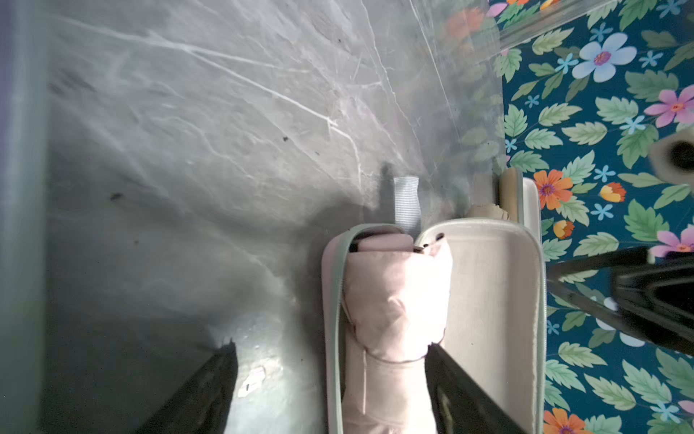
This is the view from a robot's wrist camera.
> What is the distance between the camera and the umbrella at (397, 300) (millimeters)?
113 mm
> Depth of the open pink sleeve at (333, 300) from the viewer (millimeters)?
116 mm
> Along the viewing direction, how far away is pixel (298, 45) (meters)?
0.139 m
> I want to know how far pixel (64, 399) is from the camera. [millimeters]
70 mm
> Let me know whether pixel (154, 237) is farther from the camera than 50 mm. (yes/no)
yes
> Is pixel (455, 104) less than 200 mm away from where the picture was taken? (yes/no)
no
